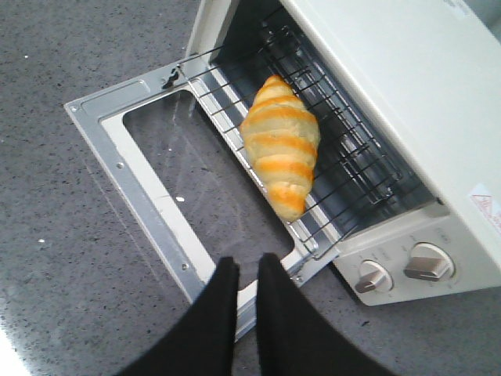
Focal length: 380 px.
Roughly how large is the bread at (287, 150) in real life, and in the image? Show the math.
Actual size ≈ 11.9 cm
Endpoints: (257, 91), (309, 193)
Size in the image = √((309 - 257)² + (193 - 91)²) = 114 px
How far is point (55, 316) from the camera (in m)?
0.341
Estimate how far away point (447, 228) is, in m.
0.292
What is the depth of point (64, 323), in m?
0.342
